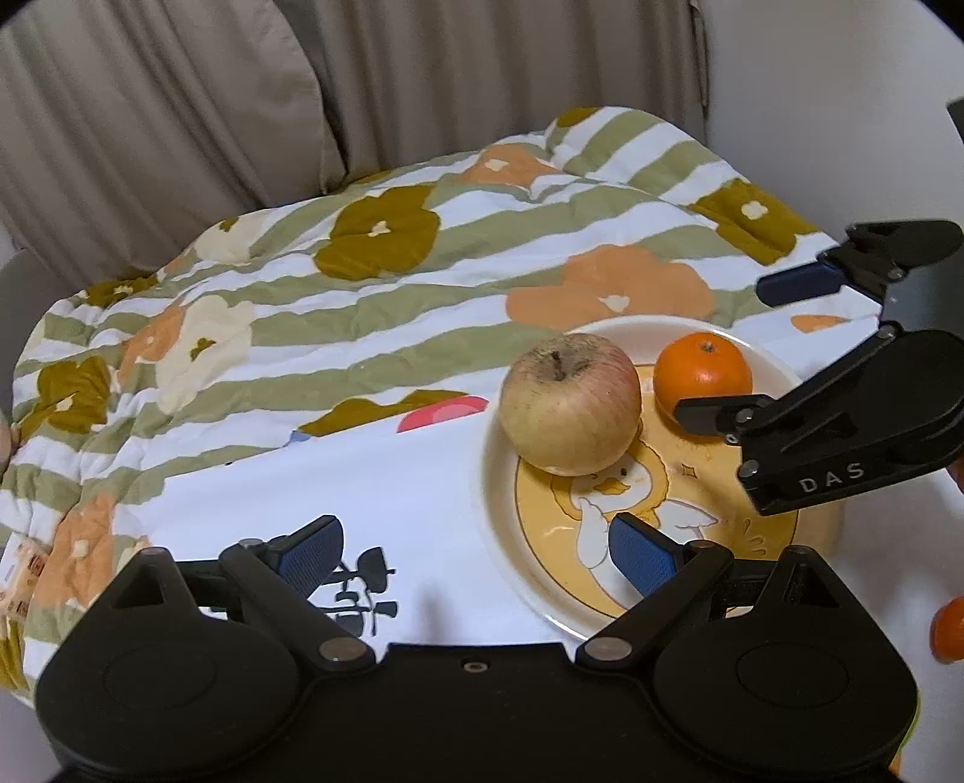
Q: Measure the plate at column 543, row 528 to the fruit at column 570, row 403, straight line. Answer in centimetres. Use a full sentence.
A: In the real scene, the plate at column 543, row 528 and the fruit at column 570, row 403 are separated by 6.9 cm, point to point.
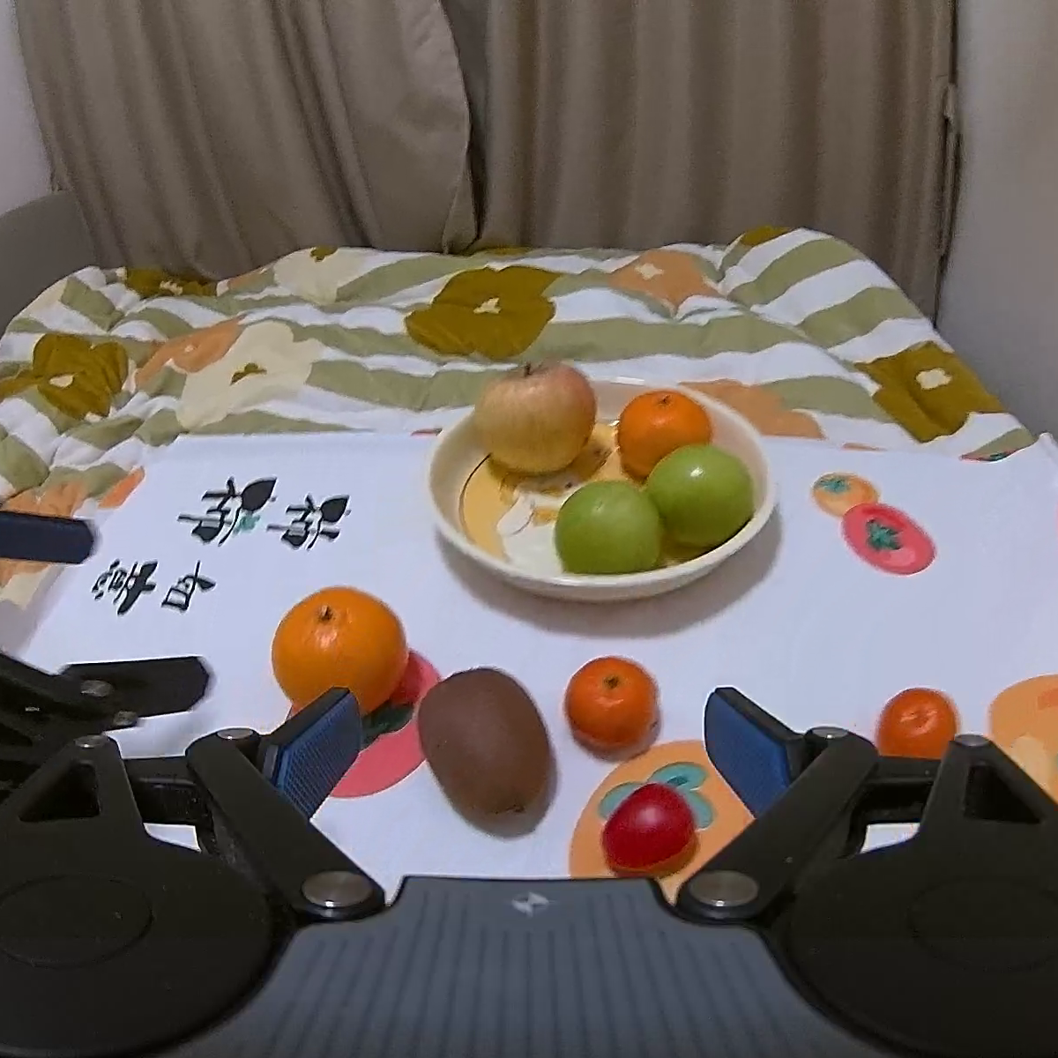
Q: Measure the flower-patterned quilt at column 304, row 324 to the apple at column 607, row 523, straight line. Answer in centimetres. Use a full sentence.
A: In the real scene, the flower-patterned quilt at column 304, row 324 and the apple at column 607, row 523 are separated by 94.5 cm, point to point.
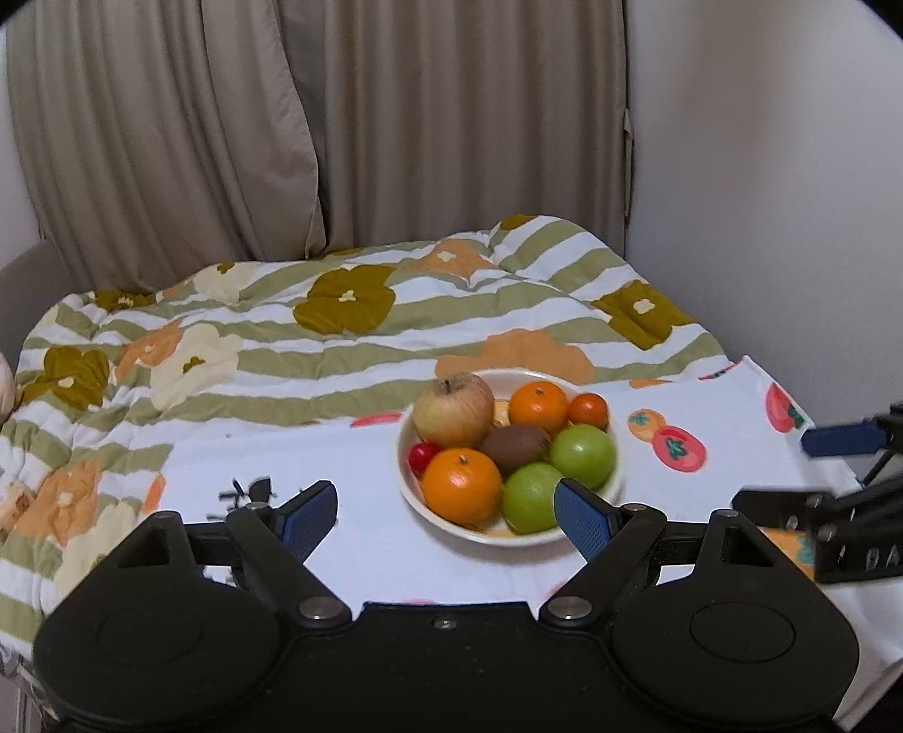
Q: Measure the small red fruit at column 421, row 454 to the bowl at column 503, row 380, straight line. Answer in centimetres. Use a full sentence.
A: In the real scene, the small red fruit at column 421, row 454 and the bowl at column 503, row 380 are separated by 13.1 cm, point to point.
